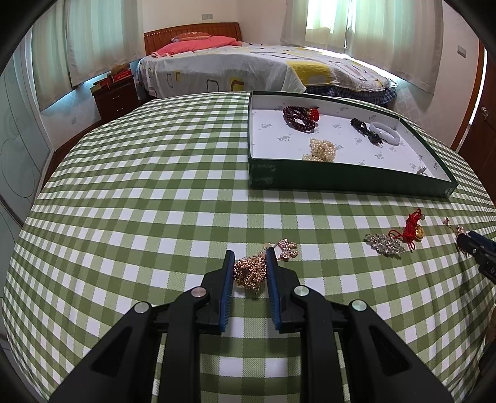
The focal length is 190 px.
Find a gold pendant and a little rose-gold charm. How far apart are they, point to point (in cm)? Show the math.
Gold pendant: at (411, 229), depth ~ 14.0 cm
Little rose-gold charm: at (287, 250), depth ~ 14.2 cm
Offset in the image plane ~ 13.4 cm
Depth offset = 14.2 - 14.0 = 0.2 cm
Distance = sqrt(offset in the image plane**2 + depth offset**2) = sqrt(13.4**2 + 0.2**2) = 13.4 cm
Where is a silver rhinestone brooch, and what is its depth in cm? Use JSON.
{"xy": [384, 244], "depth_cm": 13.4}
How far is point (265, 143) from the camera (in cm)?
23.1
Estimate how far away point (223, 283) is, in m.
0.08
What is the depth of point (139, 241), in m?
0.14
